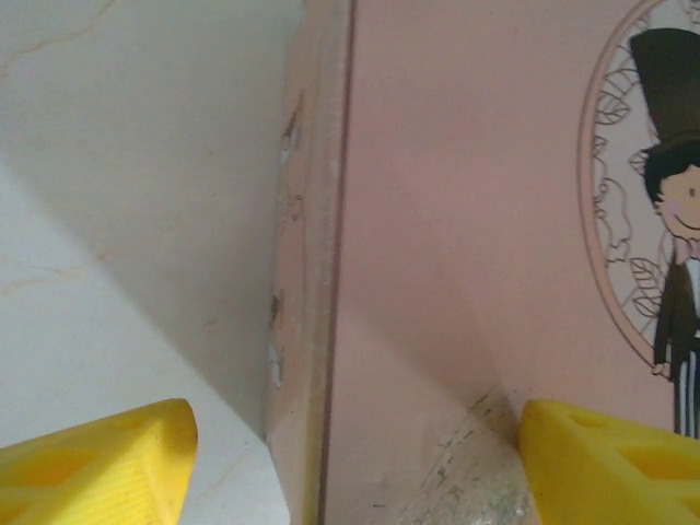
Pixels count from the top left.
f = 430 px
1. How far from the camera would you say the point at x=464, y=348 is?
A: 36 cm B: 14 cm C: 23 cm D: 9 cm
D
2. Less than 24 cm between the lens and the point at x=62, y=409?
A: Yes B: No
A
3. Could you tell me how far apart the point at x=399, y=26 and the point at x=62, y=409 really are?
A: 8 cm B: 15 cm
B
